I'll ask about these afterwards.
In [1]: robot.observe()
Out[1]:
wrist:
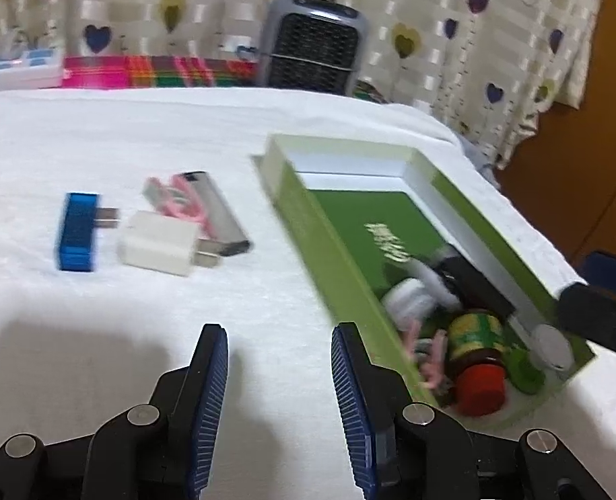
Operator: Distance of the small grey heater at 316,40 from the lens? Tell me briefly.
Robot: About 41.0cm.
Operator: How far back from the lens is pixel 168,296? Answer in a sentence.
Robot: It's about 21.1cm away.
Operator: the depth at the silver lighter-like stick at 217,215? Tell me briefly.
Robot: Roughly 26.1cm from the viewpoint.
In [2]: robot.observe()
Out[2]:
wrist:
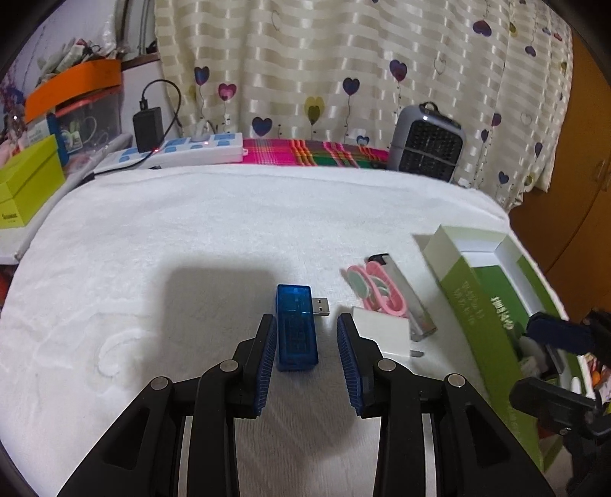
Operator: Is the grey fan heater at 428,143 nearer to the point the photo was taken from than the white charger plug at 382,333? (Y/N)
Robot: N.
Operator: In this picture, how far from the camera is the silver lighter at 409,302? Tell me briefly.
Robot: Roughly 16.2cm.
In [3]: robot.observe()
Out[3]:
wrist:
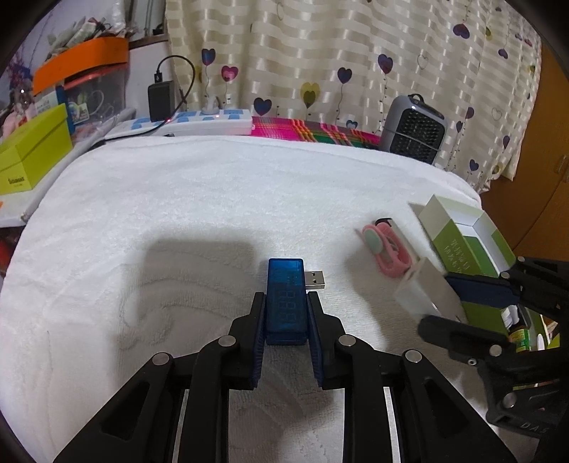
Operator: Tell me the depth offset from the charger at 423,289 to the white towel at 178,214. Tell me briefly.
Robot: About 6.5cm further away.
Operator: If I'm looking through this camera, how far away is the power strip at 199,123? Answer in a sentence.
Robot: That's 28.1cm.
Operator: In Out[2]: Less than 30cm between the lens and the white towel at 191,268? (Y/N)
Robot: Y.
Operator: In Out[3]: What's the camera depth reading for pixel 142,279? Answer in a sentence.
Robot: That's 12.1cm.
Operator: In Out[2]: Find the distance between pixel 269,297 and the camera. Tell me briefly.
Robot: Around 15.5cm.
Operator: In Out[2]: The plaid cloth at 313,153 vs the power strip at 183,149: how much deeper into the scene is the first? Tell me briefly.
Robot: By about 9.1cm.
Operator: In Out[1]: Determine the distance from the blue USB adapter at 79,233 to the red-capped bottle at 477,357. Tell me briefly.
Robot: Just about 22.4cm.
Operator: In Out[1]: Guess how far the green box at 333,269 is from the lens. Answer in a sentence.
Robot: The camera is 22.9cm from the green box at 333,269.
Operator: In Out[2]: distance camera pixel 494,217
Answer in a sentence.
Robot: That's 30.6cm.
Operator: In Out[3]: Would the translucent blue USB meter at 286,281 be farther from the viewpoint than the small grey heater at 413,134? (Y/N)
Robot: N.
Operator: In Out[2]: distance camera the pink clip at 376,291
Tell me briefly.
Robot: Maybe 15.3cm.
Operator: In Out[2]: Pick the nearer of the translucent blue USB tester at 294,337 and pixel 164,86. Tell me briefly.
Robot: Going with the translucent blue USB tester at 294,337.
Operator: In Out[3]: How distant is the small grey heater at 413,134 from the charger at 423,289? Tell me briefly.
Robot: 32.2cm or so.
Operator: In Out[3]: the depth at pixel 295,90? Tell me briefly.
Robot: Approximately 46.9cm.
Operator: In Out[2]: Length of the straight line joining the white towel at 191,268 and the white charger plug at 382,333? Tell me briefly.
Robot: About 13.8cm apart.
